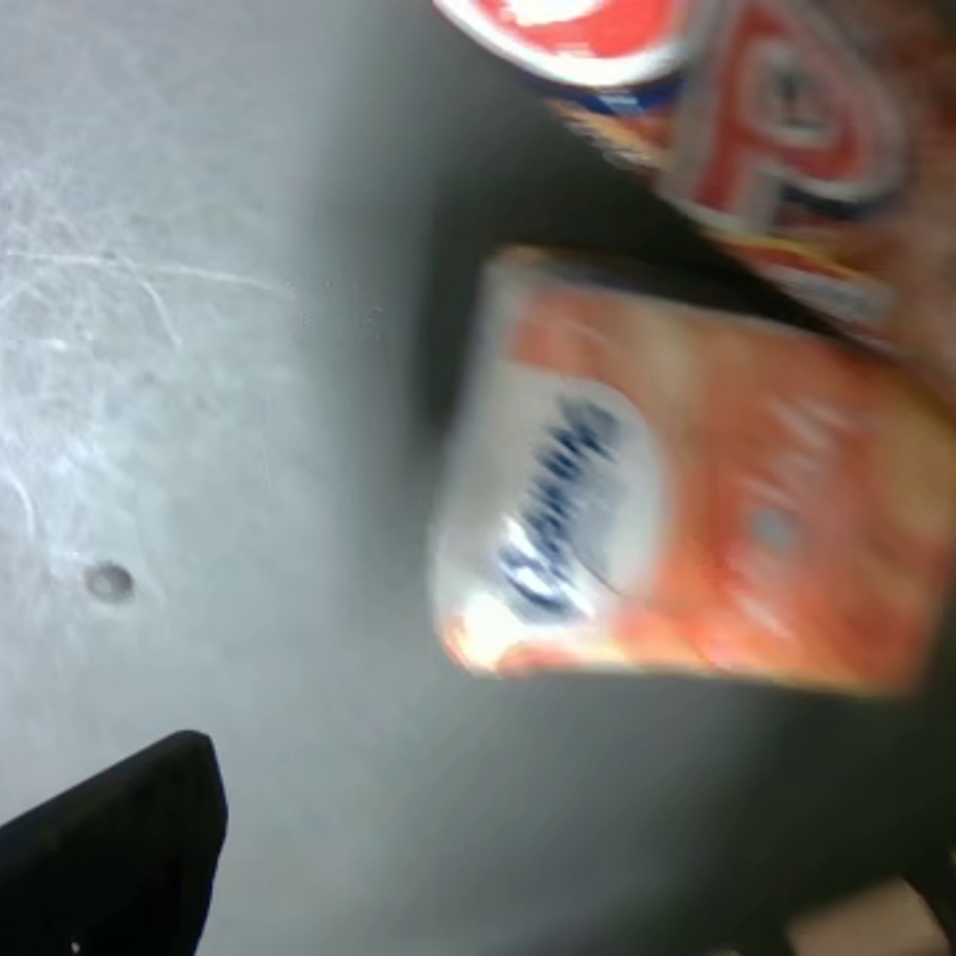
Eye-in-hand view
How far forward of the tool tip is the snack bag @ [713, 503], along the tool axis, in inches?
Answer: around 1.2 in
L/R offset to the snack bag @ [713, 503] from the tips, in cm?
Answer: right 1.5 cm
